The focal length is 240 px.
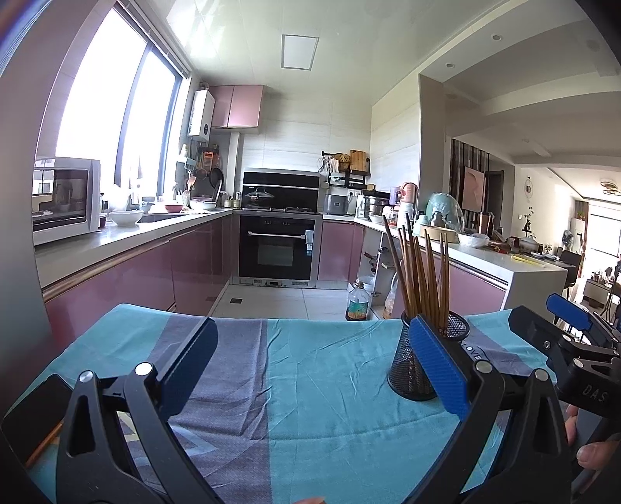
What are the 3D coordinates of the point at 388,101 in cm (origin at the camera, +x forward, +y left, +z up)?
(224.5, -85.5, 170.2)

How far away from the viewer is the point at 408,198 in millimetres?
1799

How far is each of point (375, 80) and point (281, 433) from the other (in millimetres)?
2776

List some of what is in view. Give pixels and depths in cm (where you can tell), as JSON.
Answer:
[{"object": "oven", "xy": [278, 252], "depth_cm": 247.1}, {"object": "microwave", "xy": [64, 198]}, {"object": "holder", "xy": [406, 370], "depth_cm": 24.9}, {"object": "oil bottle", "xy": [357, 302], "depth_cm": 185.7}]

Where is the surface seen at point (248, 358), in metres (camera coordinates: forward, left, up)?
(0.304, 0.092, -0.152)

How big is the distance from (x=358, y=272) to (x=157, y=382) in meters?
2.34

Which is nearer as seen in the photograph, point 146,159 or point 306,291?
point 146,159

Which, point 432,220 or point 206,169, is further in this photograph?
point 206,169

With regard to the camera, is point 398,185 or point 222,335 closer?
point 222,335

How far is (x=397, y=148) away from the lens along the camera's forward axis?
213.4cm

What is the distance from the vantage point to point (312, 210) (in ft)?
9.13

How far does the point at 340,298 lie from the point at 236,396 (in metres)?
2.19

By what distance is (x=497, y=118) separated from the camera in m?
1.82

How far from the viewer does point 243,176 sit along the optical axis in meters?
2.67

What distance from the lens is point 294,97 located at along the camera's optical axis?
2620 mm

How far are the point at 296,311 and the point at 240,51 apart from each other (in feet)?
8.07

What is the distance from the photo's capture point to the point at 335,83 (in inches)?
87.56

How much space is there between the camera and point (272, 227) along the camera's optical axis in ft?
7.88
